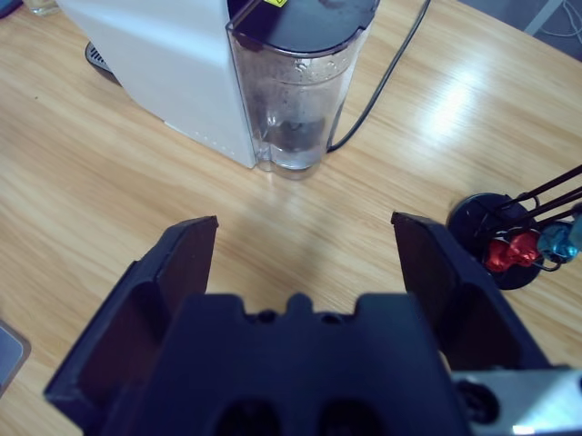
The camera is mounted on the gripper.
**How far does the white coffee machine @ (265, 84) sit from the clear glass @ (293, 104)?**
0.024 m

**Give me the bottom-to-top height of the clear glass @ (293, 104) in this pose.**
0.161 m

